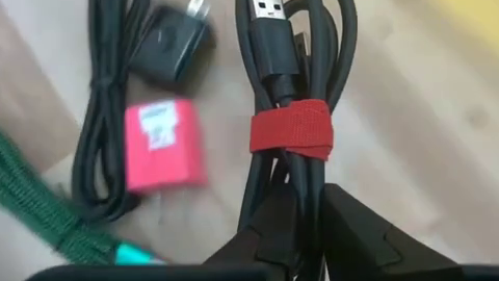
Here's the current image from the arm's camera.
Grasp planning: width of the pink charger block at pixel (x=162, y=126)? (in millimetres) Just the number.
34
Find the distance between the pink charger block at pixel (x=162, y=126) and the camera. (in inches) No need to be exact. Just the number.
6
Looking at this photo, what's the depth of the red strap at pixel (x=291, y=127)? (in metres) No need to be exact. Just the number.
0.10
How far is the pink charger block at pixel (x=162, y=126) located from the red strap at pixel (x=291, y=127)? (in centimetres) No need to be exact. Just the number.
8
